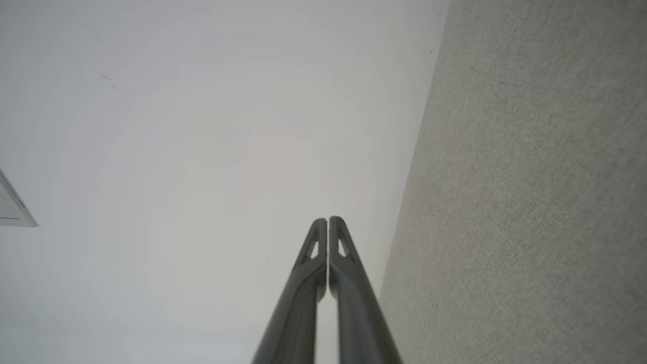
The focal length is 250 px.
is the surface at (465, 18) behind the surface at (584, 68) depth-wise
Yes.
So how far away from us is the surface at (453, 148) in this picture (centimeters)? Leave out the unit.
26.8
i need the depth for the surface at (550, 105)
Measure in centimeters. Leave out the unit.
15.1
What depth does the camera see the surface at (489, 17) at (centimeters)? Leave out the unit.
21.5
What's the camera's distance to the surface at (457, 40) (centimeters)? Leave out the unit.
27.5
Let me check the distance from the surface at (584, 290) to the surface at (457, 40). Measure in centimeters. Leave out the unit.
26.1
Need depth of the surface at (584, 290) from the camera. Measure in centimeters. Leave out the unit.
12.8
